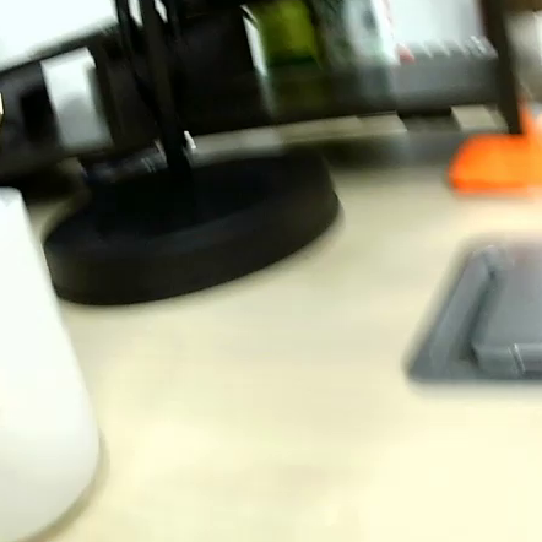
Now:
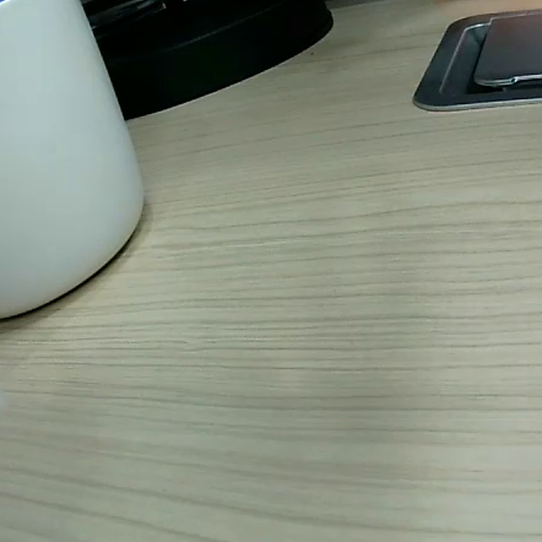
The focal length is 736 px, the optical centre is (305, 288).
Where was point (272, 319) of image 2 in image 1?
out of view
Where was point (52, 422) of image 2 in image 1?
out of view
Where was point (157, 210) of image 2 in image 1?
[115, 460]
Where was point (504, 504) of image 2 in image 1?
out of view
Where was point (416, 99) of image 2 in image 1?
[403, 362]
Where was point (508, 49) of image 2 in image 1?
[517, 296]
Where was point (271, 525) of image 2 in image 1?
out of view
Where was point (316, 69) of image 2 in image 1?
[309, 286]
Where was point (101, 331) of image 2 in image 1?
out of view
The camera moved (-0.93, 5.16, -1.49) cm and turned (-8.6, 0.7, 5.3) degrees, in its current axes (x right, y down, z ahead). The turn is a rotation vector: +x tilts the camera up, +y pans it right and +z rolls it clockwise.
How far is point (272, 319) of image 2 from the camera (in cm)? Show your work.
Same point in image 1: out of view, so can't triangulate
Estimated depth ≈ 16.4 cm
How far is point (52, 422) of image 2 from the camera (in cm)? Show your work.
Same point in image 1: out of view, so can't triangulate
Estimated depth ≈ 15.6 cm
